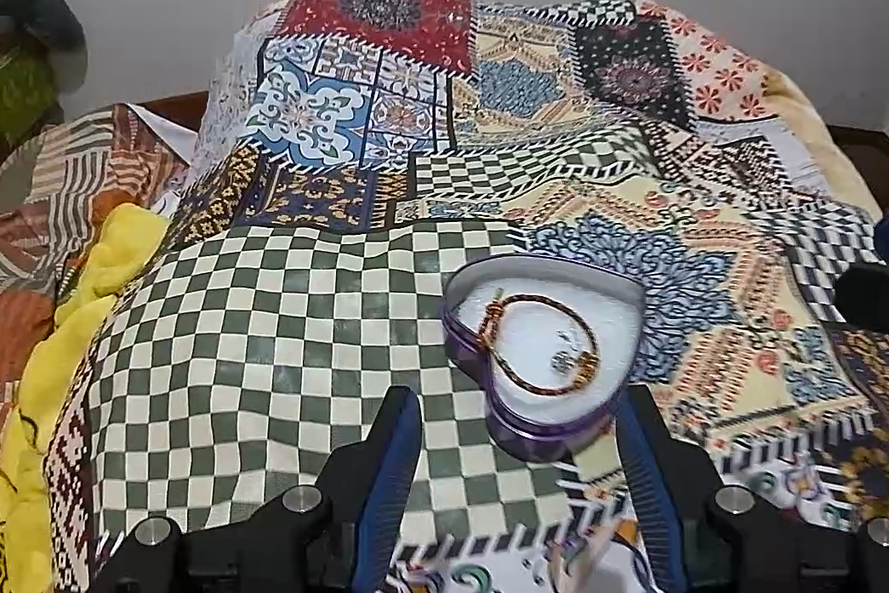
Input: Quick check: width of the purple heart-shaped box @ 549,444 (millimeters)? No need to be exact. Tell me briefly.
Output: Looks like 86 mm.
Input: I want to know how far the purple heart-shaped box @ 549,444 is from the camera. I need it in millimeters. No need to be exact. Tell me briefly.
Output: 219 mm.
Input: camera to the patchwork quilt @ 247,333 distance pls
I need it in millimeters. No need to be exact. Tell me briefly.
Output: 234 mm or so.
